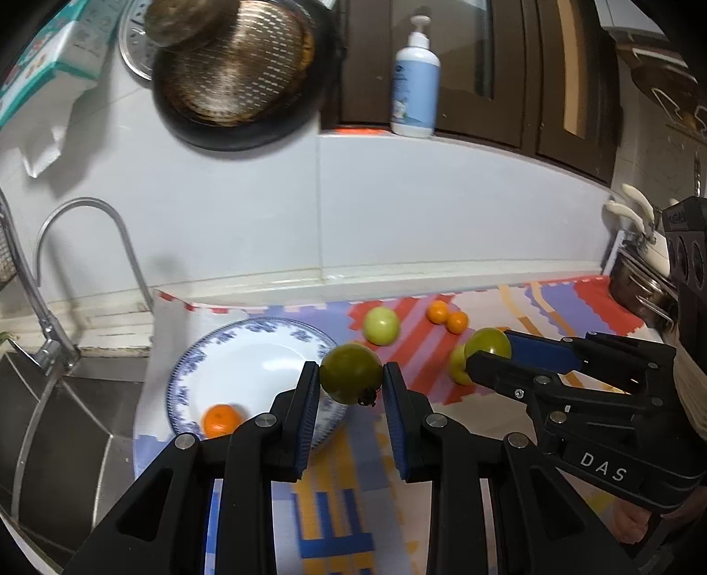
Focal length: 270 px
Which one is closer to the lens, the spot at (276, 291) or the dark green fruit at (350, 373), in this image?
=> the dark green fruit at (350, 373)
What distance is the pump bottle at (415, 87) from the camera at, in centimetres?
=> 27.4 cm
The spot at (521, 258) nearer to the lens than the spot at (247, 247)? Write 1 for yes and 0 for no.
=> 0
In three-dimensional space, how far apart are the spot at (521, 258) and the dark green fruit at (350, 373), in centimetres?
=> 48.0 cm
